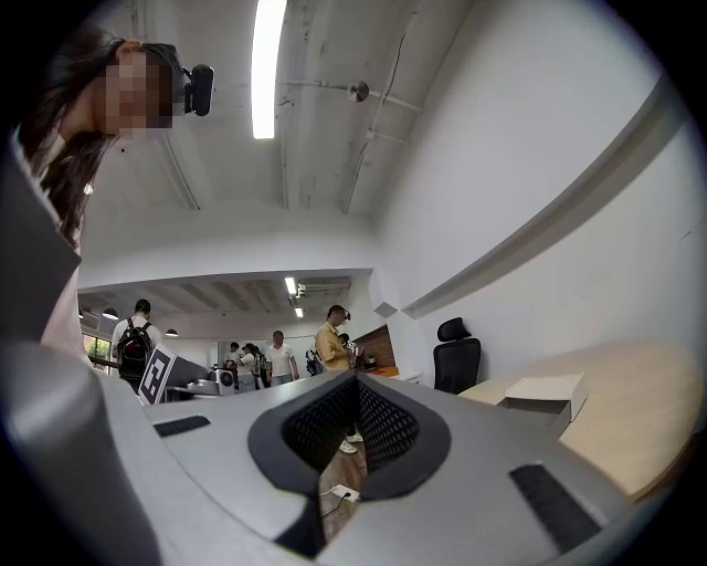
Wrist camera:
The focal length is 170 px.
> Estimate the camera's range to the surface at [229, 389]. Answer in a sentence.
That's 14 cm.
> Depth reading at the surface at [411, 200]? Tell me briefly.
163 cm from the camera.
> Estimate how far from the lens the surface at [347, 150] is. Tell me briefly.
Depth: 181 cm.
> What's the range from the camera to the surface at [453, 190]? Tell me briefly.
109 cm.
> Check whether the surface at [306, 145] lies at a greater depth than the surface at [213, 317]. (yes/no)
No
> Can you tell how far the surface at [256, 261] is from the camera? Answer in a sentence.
I'd estimate 190 cm.
